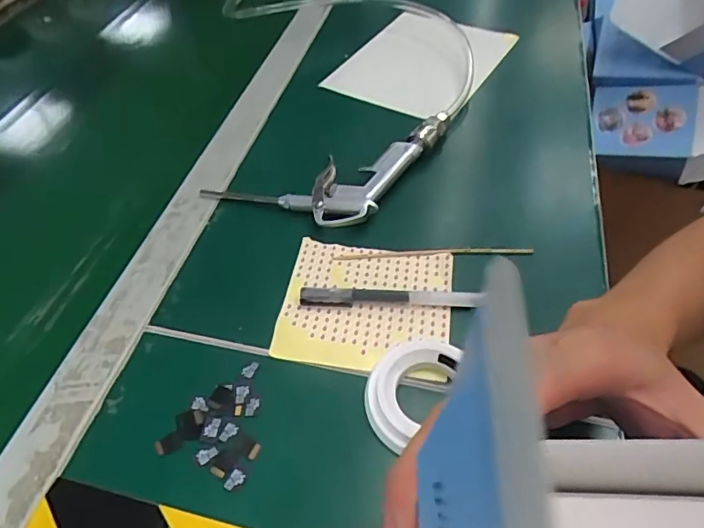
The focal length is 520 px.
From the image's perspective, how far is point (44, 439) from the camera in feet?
0.993

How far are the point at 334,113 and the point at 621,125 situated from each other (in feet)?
1.437

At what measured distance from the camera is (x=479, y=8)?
1177mm

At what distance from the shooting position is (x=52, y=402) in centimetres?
31.8

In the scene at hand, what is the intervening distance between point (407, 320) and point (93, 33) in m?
0.794

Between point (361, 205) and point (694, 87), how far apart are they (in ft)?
1.838

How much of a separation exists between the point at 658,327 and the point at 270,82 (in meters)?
0.454

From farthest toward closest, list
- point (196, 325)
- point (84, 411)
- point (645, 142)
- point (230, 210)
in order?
point (645, 142) → point (230, 210) → point (196, 325) → point (84, 411)

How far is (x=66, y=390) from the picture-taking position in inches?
12.71

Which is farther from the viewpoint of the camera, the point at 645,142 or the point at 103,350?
the point at 645,142

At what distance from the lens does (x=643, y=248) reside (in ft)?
2.669

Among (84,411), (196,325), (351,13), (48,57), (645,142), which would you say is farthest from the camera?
(48,57)

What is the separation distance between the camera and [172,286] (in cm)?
37.0

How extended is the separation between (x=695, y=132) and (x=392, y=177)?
1.630 feet

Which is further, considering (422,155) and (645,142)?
(645,142)

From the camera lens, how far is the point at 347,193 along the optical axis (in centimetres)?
40.2

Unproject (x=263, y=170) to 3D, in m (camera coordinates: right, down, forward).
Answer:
(-0.086, -0.091, 0.493)

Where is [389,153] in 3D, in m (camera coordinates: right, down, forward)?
(0.031, -0.092, 0.427)

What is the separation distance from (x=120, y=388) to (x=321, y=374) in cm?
12.6

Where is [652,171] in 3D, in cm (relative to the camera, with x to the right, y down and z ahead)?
(42.5, -13.1, 74.0)

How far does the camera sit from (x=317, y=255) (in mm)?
385

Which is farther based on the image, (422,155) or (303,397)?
(422,155)

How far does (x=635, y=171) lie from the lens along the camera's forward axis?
29.05 inches
